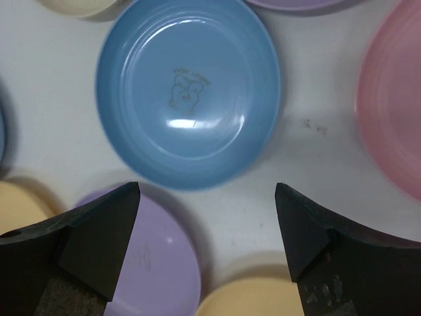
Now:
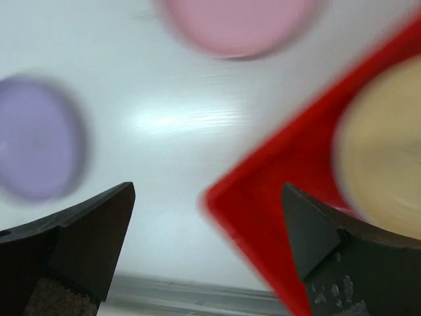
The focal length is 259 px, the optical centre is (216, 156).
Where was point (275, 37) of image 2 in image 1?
out of view
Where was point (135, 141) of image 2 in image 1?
hidden
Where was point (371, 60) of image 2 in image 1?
out of view
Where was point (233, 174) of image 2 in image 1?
out of view
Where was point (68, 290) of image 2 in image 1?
on the gripper
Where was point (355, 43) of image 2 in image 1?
out of view
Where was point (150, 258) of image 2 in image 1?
out of view
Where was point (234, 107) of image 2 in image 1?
out of view
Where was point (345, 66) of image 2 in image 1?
out of view
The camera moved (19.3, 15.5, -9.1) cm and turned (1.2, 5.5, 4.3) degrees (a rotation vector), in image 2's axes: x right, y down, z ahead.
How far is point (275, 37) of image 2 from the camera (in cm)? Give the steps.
In image 1: out of view, so can't triangulate
Depth ≈ 30.9 cm
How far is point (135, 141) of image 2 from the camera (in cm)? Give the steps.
In image 1: hidden, so can't triangulate
Depth ≈ 37.0 cm
